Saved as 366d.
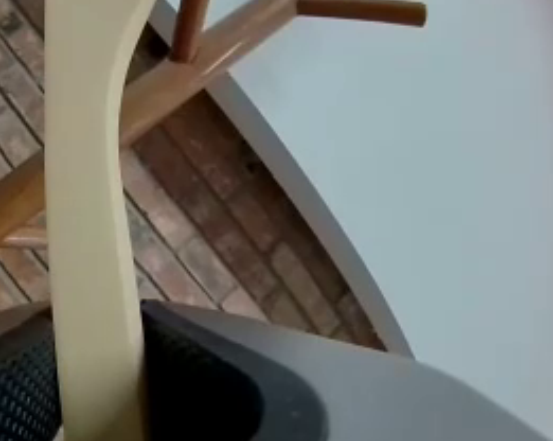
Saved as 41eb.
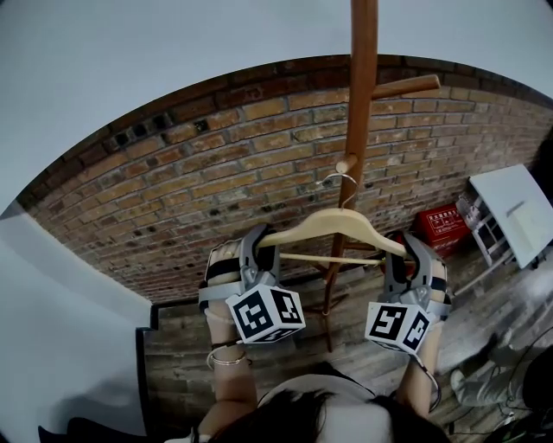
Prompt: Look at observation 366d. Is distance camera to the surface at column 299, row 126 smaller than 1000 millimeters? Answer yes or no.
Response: yes

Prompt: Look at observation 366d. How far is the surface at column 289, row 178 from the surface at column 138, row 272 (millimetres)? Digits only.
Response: 268

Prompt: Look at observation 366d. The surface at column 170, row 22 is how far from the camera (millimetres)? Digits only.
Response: 358

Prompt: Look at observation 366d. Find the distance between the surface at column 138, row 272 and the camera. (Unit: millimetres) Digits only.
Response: 477

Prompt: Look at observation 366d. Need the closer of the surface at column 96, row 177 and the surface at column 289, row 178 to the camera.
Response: surface at column 96, row 177

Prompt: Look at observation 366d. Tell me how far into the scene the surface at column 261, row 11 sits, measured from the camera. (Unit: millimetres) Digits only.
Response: 199

